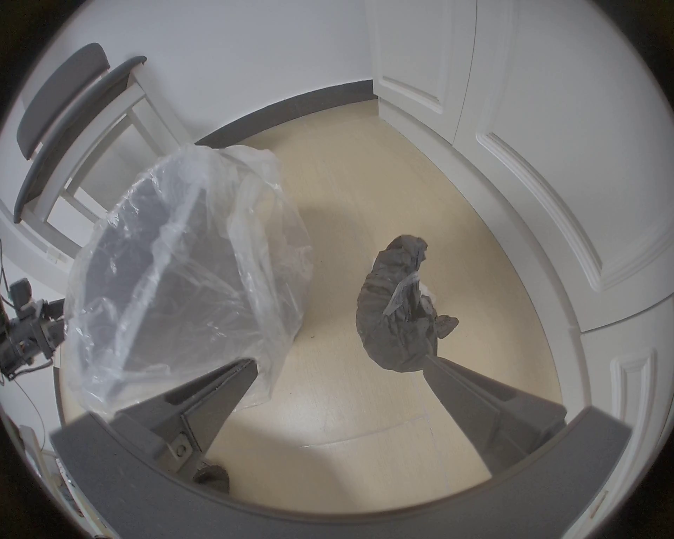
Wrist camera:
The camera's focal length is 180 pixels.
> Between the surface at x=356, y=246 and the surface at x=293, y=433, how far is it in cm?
32.6 centimeters
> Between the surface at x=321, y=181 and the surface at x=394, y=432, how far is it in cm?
51.1 centimeters
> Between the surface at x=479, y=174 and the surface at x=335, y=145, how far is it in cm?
40.0 centimeters
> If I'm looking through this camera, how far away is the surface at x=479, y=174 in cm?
26.2 centimeters
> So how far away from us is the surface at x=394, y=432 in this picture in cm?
19.6 centimeters
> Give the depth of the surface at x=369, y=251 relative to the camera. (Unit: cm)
31.8 centimeters
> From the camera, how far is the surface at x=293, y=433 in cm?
21.3 centimeters
